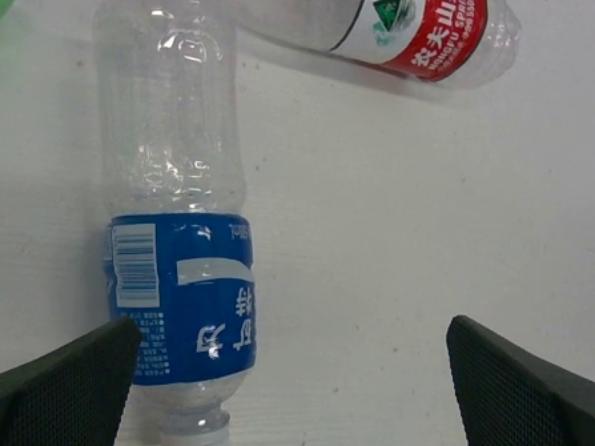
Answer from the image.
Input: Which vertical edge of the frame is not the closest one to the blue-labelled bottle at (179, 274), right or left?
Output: right
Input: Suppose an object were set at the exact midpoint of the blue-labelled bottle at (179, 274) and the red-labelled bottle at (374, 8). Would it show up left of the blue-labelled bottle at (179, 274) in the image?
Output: no
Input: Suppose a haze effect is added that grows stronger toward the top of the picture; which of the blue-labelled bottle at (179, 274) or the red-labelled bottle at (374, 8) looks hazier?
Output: the red-labelled bottle
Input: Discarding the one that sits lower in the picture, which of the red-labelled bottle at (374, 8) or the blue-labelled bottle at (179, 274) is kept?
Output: the red-labelled bottle
